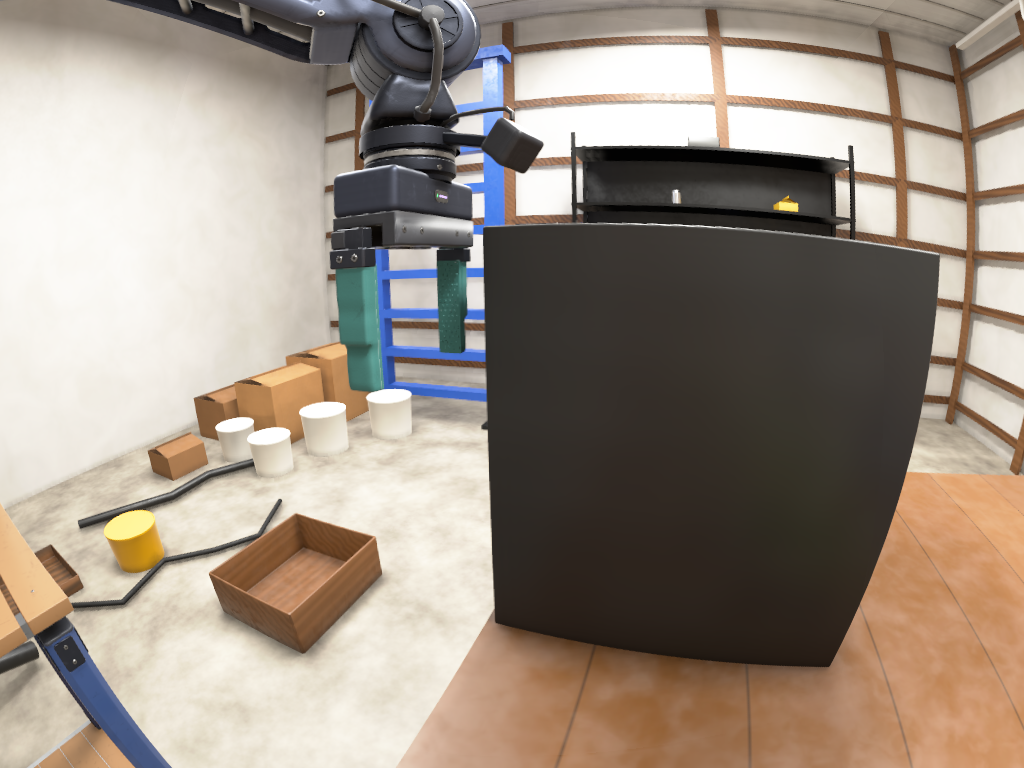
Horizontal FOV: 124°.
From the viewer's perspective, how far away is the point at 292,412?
294.3 cm

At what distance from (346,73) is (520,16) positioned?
1948 millimetres

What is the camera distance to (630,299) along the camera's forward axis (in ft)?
0.971

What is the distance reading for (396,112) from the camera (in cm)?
25.3

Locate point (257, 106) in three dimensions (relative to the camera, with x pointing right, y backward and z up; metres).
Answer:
(-2.329, -3.380, 2.539)

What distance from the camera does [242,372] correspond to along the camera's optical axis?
3746 millimetres

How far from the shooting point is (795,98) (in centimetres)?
286.7

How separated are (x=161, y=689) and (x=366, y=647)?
713 mm

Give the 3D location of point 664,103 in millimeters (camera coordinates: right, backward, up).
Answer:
(1241, -3253, 2283)

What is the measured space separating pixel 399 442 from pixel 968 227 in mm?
4908

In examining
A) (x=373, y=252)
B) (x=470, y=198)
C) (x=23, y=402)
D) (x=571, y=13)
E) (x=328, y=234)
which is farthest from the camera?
(x=328, y=234)

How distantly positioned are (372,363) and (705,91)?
4049mm

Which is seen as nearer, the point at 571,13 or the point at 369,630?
the point at 369,630

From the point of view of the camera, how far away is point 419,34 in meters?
0.233

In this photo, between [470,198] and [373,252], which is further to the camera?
[470,198]

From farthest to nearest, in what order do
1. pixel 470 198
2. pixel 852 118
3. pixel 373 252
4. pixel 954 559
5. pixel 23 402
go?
pixel 852 118, pixel 23 402, pixel 954 559, pixel 470 198, pixel 373 252

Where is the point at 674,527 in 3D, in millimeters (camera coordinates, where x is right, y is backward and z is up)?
(119, -324, -106)

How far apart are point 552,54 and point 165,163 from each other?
10.836ft

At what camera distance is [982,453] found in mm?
2282

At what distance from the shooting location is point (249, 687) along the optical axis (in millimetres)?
1063

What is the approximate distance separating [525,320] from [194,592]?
188.0 cm

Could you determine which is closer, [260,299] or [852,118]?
[852,118]

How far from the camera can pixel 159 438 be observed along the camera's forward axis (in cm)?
292.8
